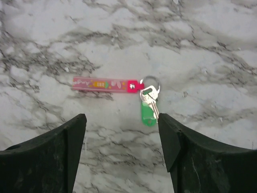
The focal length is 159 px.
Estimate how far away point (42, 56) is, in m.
0.259
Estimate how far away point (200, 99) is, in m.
0.221
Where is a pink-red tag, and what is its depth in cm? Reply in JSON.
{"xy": [104, 85], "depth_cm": 23.6}
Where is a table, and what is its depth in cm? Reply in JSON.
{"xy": [200, 40], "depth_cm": 23.5}
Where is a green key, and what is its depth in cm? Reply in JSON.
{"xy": [149, 112], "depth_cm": 22.5}
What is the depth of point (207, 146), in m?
0.071
